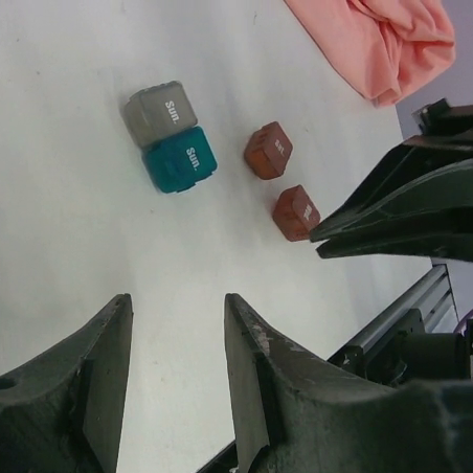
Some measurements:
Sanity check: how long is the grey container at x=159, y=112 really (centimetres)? It measures roughly 4.0 centimetres.
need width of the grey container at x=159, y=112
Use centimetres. The grey container at x=159, y=112: about 2.7 centimetres.
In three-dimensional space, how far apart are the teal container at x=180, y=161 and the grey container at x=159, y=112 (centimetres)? About 2.9 centimetres.
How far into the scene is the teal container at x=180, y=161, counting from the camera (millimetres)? Estimated at 226 millimetres.
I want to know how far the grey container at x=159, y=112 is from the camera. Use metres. It's about 0.222 metres away.
